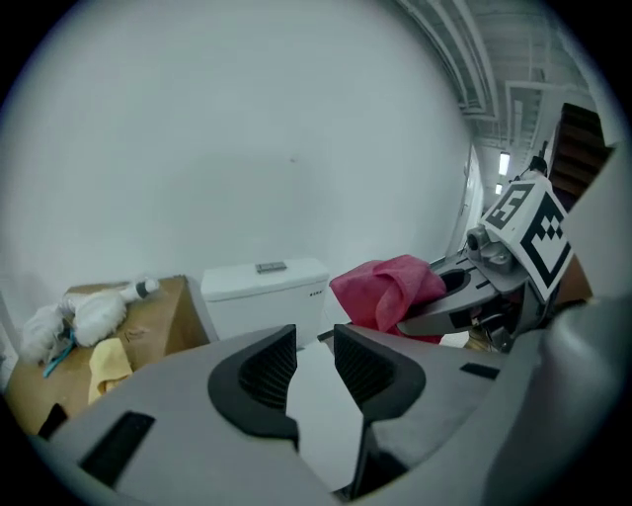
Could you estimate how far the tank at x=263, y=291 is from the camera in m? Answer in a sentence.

From where the picture was taken, the tank at x=263, y=291 is about 0.360 meters away.

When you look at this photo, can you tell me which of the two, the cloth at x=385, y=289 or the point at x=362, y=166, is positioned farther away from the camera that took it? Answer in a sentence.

For the cloth at x=385, y=289 versus the point at x=362, y=166, the deeper object is the point at x=362, y=166.

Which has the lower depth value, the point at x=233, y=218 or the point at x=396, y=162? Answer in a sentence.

Between the point at x=233, y=218 and the point at x=396, y=162, the one that comes first in depth is the point at x=233, y=218.

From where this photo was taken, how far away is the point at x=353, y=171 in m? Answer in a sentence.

The camera sees the point at x=353, y=171 at a depth of 0.606 meters.

